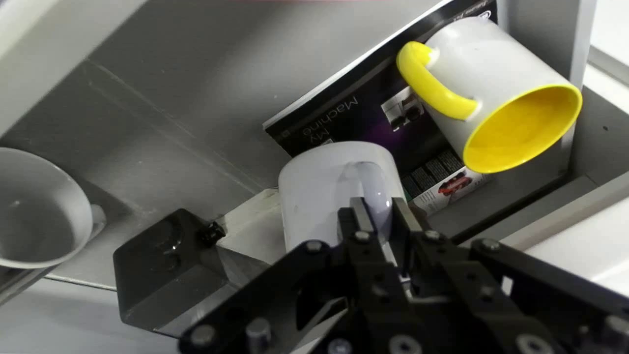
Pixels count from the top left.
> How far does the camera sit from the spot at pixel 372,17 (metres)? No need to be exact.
0.25 m
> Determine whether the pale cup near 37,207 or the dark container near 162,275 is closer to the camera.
The pale cup
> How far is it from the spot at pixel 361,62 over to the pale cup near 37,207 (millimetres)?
268 mm
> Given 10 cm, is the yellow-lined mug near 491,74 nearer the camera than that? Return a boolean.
False
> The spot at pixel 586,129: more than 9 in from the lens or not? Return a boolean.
True
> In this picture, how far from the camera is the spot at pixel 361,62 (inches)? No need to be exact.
11 in
